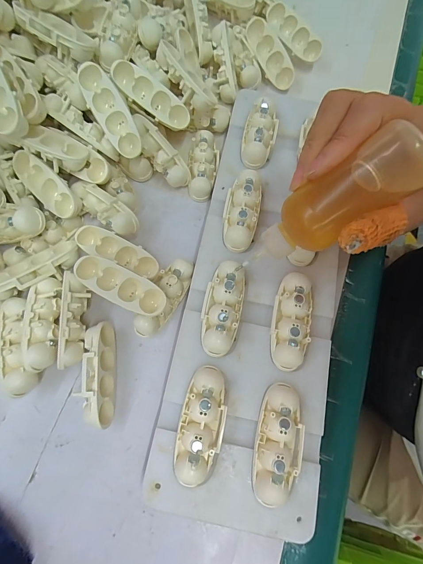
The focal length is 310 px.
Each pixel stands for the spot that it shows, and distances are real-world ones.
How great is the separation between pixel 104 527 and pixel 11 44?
1.112ft

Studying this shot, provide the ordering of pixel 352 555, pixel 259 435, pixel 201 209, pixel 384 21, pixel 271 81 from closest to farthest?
pixel 259 435 < pixel 201 209 < pixel 271 81 < pixel 384 21 < pixel 352 555

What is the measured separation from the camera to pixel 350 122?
0.502ft

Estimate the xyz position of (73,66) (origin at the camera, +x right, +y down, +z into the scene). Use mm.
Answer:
(-106, -164, 237)

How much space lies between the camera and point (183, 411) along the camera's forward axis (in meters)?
0.19

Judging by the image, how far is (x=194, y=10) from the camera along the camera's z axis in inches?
10.28

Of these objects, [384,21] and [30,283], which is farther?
[384,21]

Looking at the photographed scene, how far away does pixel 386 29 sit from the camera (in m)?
0.33

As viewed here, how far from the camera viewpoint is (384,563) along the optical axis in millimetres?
368

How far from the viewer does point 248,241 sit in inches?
8.54

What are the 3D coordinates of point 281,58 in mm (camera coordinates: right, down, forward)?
(63, -202, 281)

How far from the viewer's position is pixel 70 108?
231 millimetres

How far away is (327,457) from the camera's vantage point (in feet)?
0.66

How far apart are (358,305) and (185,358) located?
136 millimetres

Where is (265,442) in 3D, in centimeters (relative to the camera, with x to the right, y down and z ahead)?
(3.1, 9.3, 18.0)

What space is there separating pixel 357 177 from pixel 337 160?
0.050 ft

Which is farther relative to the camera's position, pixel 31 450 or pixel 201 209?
pixel 201 209

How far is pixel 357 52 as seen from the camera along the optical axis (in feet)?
1.06

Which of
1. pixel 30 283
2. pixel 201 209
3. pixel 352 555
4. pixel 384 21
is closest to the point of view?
pixel 30 283

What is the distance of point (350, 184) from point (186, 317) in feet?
0.40

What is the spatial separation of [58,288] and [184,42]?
9.03 inches

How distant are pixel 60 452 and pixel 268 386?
0.14 meters

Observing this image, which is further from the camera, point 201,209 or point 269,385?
point 201,209
